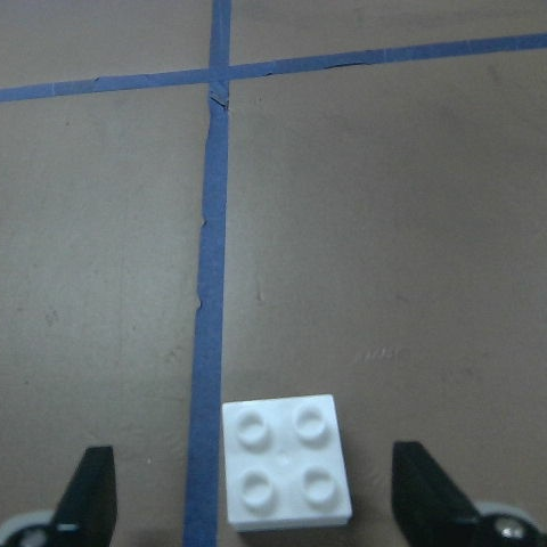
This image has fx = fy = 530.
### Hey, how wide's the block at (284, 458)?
approx. 3.1 centimetres

